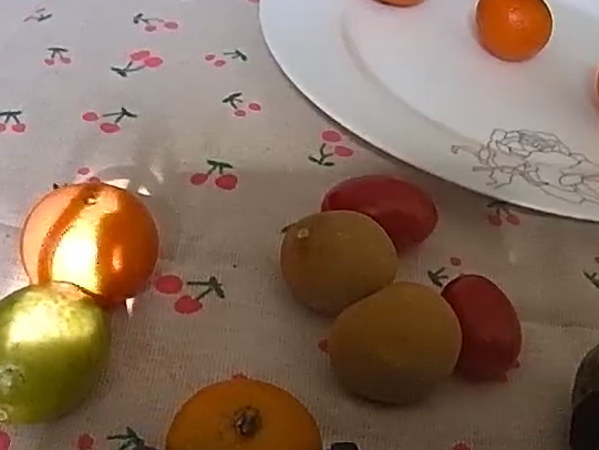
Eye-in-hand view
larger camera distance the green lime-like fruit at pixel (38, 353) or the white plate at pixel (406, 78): white plate
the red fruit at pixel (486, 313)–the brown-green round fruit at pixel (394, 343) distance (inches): 1
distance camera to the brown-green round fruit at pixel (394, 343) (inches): 7
